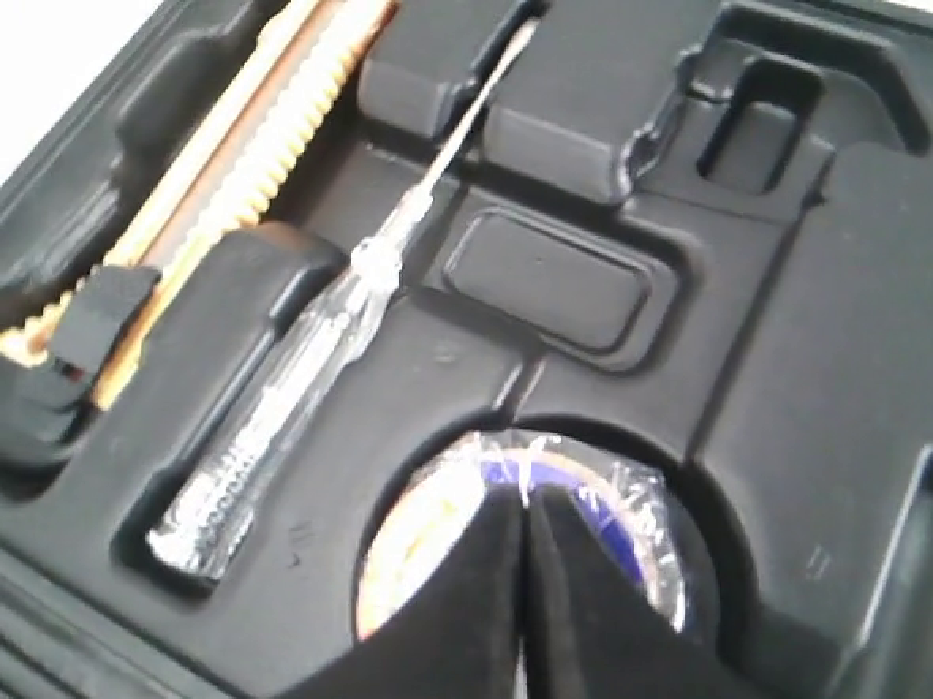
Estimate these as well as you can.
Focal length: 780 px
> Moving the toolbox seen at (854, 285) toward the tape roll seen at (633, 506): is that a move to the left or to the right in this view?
left
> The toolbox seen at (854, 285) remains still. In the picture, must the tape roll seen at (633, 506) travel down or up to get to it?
up
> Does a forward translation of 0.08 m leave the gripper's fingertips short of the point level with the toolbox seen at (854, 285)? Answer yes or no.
no
